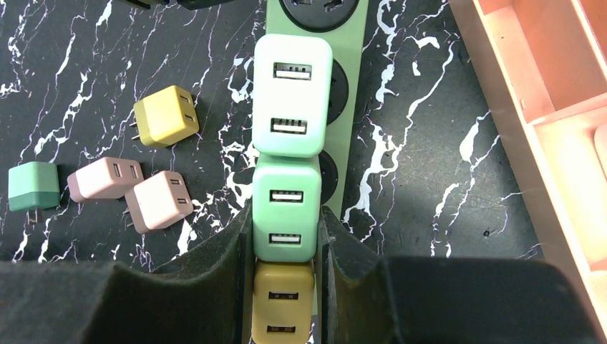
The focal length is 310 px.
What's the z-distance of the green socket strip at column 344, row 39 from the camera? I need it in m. The camera is 0.139 m from the green socket strip at column 344, row 39.
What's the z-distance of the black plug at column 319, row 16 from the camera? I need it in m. The camera is 0.132 m from the black plug at column 319, row 16.
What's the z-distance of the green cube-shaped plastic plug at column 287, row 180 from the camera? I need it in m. The camera is 0.112 m from the green cube-shaped plastic plug at column 287, row 180.
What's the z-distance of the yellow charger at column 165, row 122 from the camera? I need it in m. The camera is 0.257 m from the yellow charger at column 165, row 122.
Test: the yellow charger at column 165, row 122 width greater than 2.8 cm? yes
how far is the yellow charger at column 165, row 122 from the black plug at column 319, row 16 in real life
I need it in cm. roughly 17.6 cm
